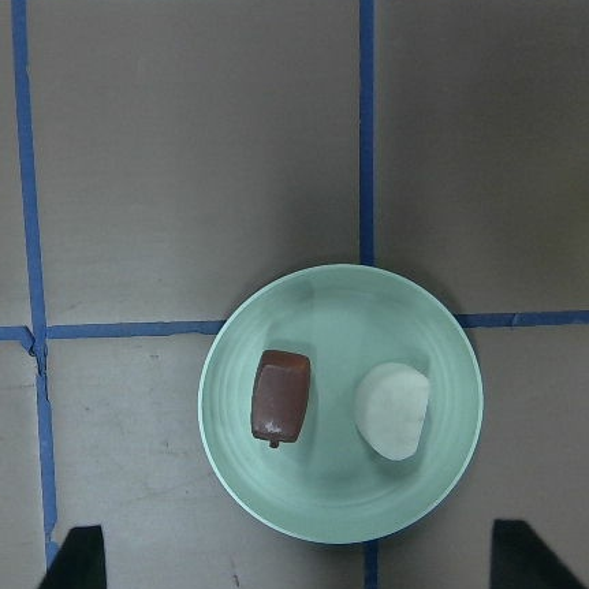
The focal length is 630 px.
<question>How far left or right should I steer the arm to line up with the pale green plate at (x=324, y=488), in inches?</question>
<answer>right by 1.8</answer>
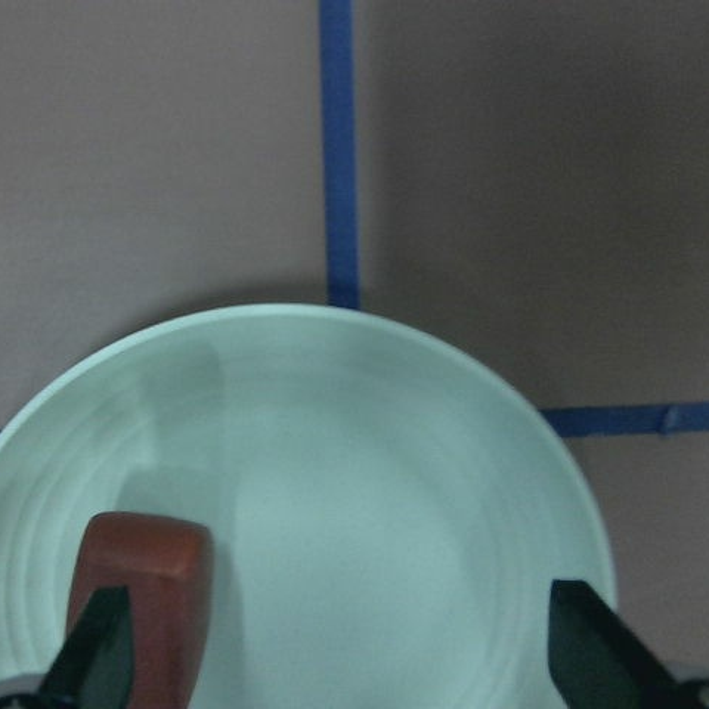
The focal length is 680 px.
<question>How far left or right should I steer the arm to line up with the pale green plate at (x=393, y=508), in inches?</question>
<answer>right by 0.9</answer>
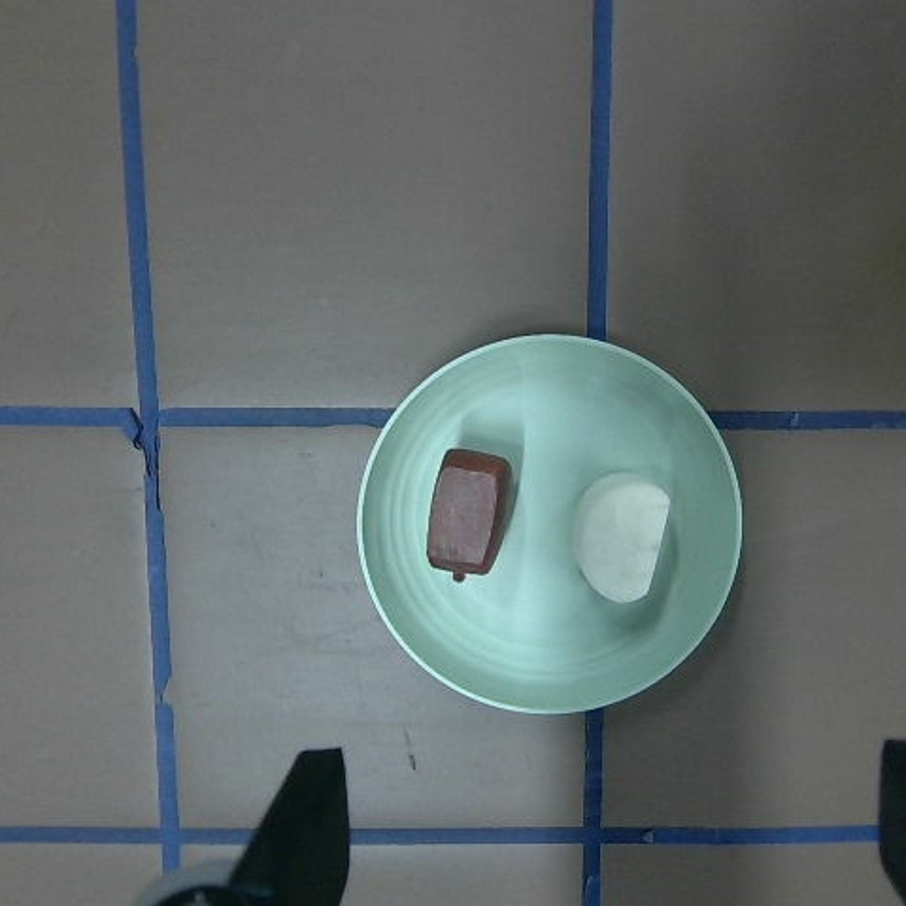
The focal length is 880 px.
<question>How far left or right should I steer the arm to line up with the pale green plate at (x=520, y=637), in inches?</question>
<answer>left by 1.0</answer>
